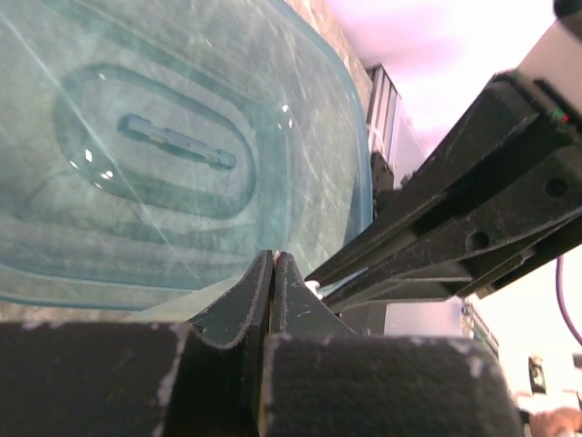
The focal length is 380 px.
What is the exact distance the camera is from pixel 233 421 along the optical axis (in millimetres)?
62

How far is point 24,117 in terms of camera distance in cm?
22.6

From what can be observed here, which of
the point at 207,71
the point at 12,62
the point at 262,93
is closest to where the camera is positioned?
the point at 12,62

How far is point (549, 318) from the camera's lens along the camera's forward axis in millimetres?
1074

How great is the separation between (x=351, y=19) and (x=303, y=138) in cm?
29.7

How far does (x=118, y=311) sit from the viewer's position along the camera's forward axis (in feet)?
0.835

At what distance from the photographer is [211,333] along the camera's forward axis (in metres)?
0.073

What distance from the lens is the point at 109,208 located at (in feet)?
0.853

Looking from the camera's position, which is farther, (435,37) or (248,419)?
(435,37)

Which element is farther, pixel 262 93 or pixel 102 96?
pixel 262 93

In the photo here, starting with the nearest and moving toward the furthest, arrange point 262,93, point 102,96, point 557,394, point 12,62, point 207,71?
1. point 12,62
2. point 102,96
3. point 207,71
4. point 262,93
5. point 557,394

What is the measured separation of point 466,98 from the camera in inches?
28.17

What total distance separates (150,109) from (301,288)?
24.5 centimetres

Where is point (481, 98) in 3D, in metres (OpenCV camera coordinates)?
(0.074, -0.047, 0.147)

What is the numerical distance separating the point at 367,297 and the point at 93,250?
0.178 metres

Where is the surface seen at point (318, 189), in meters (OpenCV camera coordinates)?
(0.034, -0.035, 0.470)

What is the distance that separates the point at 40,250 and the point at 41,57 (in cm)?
12.2

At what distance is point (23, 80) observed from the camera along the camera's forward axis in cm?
22.9

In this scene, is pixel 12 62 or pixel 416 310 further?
pixel 416 310

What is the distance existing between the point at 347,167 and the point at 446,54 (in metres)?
0.299

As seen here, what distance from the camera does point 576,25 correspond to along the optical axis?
13.1 cm

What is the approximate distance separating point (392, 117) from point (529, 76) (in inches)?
22.50

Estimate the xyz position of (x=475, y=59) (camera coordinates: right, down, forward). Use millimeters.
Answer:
(314, -272, 642)
